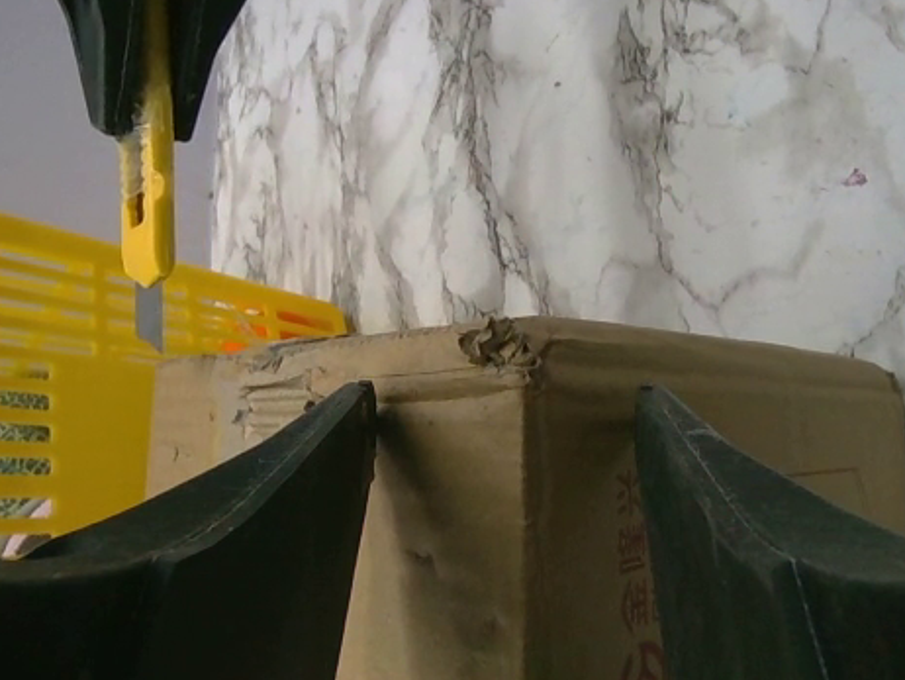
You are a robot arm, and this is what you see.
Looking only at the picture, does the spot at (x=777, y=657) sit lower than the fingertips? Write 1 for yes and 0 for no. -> 1
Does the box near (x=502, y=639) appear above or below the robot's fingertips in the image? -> below
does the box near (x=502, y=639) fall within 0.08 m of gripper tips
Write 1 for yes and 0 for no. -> 1
